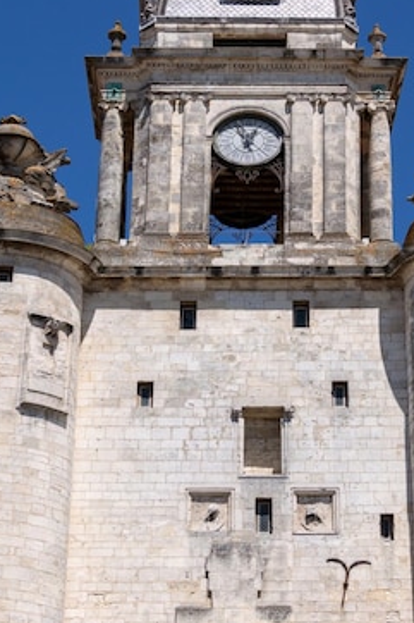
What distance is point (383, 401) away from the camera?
98.1 ft

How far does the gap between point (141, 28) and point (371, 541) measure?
1327 cm

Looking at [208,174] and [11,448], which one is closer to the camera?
[11,448]

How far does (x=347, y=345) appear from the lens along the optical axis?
99.9 ft

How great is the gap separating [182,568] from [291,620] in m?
2.09

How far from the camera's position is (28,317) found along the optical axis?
29112 millimetres

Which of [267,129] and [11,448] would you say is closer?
[11,448]

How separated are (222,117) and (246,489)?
8582 mm

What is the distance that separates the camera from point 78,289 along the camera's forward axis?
30.5 metres

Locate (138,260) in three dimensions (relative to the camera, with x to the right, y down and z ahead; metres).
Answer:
(-1.32, -0.97, 31.41)

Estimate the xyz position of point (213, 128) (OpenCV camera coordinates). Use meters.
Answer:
(0.14, -3.78, 33.71)

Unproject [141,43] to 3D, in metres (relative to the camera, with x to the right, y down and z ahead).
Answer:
(-1.43, -5.84, 35.65)

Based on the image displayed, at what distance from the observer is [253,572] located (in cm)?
2844

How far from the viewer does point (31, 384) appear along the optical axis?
93.7 ft

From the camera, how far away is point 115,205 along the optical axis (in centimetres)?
3342

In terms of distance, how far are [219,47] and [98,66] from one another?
2.59 metres

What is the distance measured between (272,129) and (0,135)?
5.96 metres

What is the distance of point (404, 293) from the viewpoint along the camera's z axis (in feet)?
101

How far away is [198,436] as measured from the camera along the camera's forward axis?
29629 mm

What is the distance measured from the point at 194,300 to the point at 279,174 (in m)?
4.14
